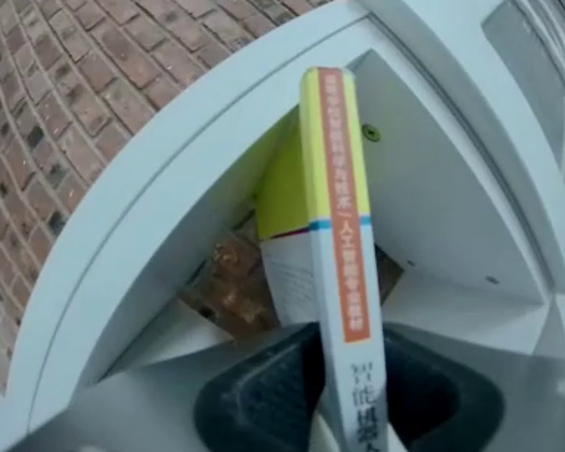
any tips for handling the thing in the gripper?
grip it firmly by both covers and keep it from tilting
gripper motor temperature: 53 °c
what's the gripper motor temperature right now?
53 °c
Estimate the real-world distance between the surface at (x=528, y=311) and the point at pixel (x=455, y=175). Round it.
Estimated: 0.17 m.
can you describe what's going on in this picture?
a gripper with dark pads is holding a book upright by its spine end, with chinese writing running down the spine. behind it is a pale, white-looking piece of furniture or box with an open compartment. a brick-patterned surface shows in the upper left.
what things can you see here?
a book, dark gripper pads, a white compartment and a brick-patterned surface
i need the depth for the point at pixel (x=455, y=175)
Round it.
Somewhere near 0.10 m.
